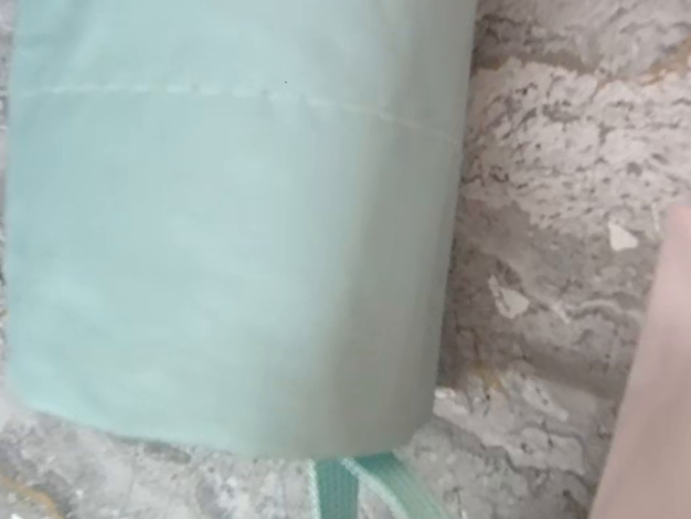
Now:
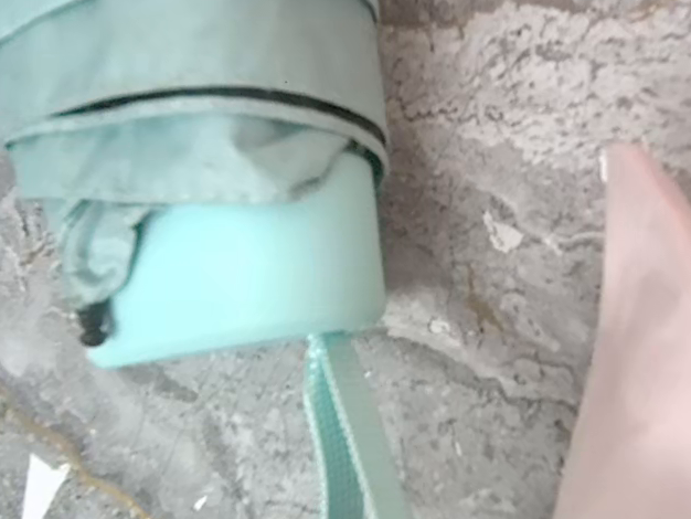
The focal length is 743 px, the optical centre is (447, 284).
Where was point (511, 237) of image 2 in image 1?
[517, 303]
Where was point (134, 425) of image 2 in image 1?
[123, 487]
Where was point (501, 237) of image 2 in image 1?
[507, 303]
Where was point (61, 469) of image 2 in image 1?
out of view
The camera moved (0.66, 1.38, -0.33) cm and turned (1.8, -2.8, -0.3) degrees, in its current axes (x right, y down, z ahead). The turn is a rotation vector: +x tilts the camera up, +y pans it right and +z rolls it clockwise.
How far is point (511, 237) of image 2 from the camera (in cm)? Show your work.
In image 1: (517, 303)
Lens distortion: small
Corrected for the turn = (517, 303) rotated by (-1.8, 2.8, 0.3) degrees = (554, 327)
Parallax in y = 327 - 237 = 90 px
Pixels from centre = 327 - 284 = 43 px
Depth = (focal length * move down - pixels from centre * move ahead) / parallax = (743 * 1.38 - 43 * (-0.33)) / 90 = (1025.34 - (-14.19)) / 90 = 1039.53 / 90 = 11.6 cm
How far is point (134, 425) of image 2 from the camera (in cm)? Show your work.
In image 1: (123, 487)
Lens distortion: small, but non-square pixels can throw off triangulation
Depth by eye ≈ 14.3 cm
